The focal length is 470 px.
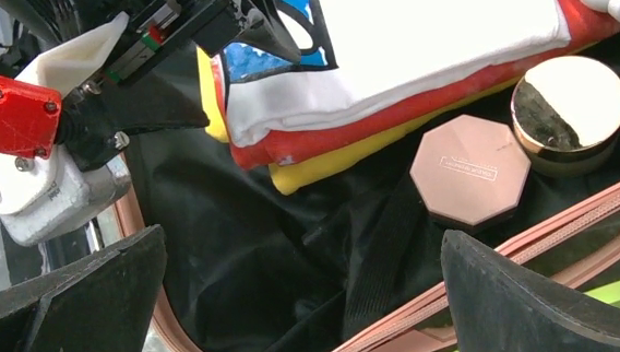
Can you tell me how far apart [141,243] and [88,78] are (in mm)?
100

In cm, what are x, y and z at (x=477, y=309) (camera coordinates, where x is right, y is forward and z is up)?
(4.1, 11.4, -3.3)

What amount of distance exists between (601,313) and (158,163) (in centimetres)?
33.8

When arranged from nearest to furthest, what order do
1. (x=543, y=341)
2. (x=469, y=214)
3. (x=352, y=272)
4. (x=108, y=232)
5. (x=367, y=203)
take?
(x=543, y=341), (x=469, y=214), (x=352, y=272), (x=367, y=203), (x=108, y=232)

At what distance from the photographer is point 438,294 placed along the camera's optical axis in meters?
0.218

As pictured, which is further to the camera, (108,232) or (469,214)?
(108,232)

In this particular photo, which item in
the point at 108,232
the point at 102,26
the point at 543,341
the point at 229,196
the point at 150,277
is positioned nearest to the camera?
the point at 543,341

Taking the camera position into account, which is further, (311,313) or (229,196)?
(229,196)

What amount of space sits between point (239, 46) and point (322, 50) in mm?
55

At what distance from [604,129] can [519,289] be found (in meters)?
0.185

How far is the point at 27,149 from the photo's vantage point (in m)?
0.159

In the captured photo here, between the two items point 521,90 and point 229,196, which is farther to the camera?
point 229,196

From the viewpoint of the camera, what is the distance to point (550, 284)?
0.315ft

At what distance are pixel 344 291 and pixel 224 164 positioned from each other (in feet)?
0.479

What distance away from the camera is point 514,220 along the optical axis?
0.277 metres

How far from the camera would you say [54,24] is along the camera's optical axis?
0.204m

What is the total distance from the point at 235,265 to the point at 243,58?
0.448 feet

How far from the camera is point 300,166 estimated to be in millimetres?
338

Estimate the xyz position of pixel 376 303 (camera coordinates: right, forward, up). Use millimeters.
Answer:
(38, 273, -74)

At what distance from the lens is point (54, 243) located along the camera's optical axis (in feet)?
1.621

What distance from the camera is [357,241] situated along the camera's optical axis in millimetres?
308

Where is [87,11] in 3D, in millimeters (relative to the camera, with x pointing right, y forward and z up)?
(-94, 202, 70)

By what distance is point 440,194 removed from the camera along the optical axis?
27.6cm
